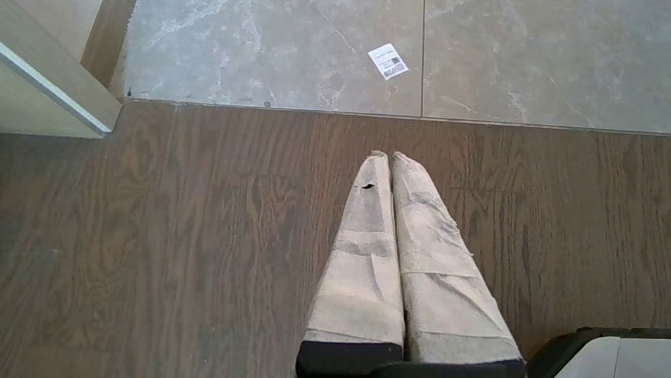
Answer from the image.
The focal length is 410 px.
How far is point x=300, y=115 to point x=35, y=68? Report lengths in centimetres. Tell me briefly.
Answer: Measured point to point, point x=300, y=115 and point x=35, y=68 are 40.0 cm apart.
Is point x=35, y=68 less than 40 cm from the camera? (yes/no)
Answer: no
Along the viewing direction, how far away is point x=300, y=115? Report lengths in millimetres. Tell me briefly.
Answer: Measured from the camera, point x=300, y=115 is 771 mm away.
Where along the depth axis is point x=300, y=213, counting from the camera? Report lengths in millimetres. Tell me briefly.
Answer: Point x=300, y=213 has a depth from the camera of 707 mm.
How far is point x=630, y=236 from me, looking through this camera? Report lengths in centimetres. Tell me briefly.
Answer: The depth of point x=630, y=236 is 66.7 cm.
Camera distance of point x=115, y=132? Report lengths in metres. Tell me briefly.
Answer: In this image, the depth of point x=115, y=132 is roughly 0.770 m.
